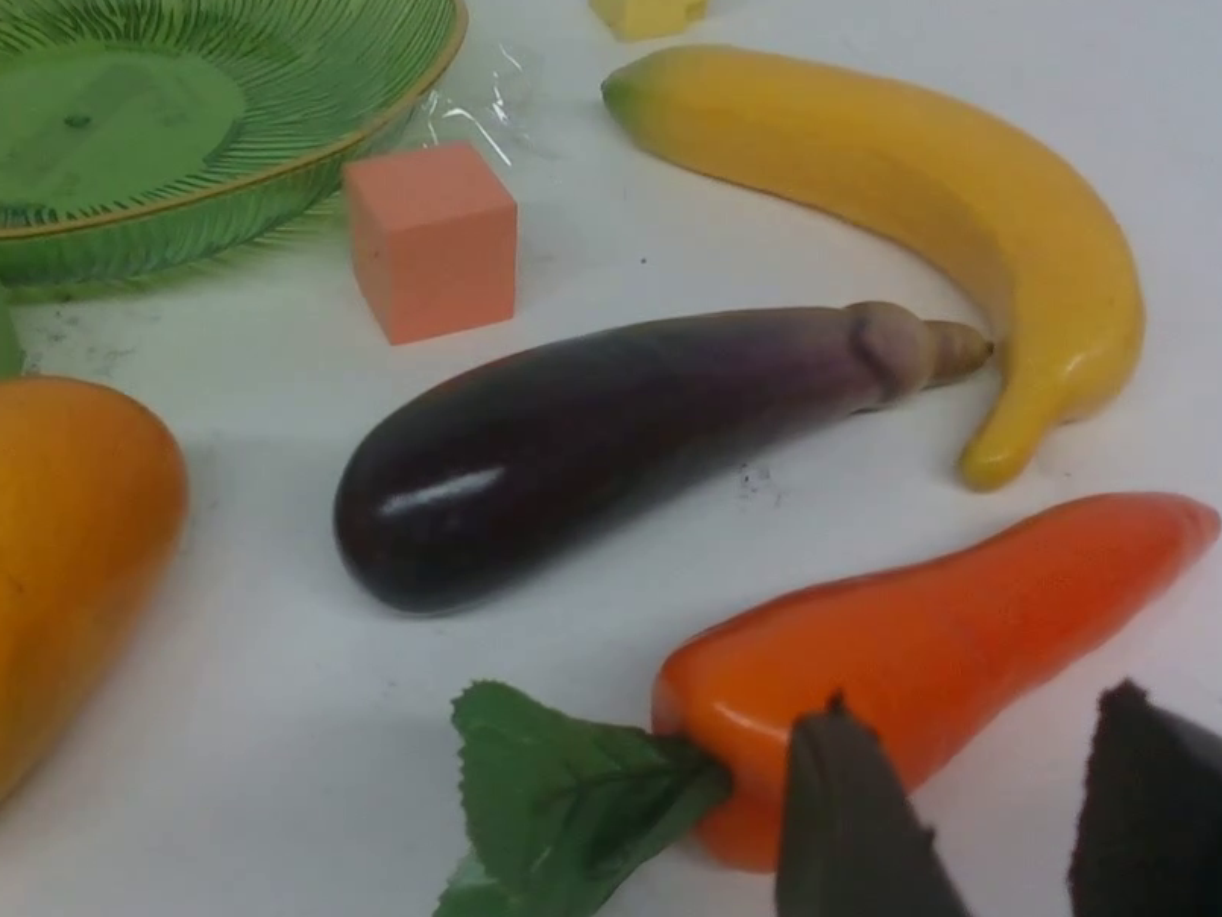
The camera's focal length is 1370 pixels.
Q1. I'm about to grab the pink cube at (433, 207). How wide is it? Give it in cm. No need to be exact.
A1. About 4 cm.

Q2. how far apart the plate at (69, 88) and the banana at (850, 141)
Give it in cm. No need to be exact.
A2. About 25 cm.

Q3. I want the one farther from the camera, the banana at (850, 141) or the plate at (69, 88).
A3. The plate.

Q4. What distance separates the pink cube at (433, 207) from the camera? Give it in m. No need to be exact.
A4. About 0.33 m.

